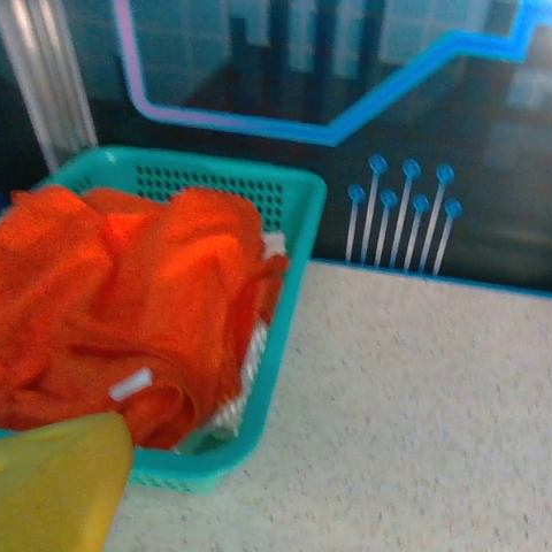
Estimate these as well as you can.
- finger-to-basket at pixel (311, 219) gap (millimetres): 343
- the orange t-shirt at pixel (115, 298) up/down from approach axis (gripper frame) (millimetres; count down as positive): 107
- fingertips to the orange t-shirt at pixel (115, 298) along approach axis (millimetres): 240
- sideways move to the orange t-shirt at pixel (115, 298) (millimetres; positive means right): -190
